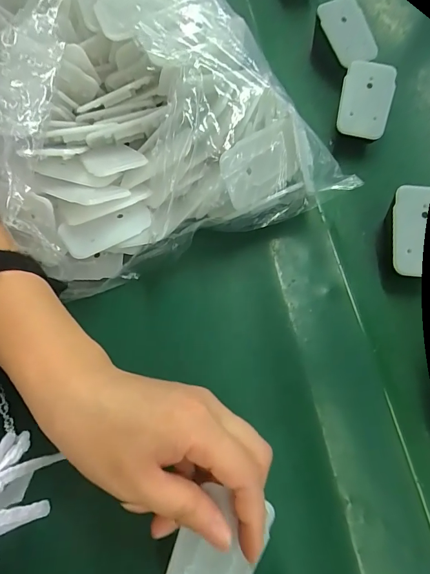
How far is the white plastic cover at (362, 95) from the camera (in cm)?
31.5
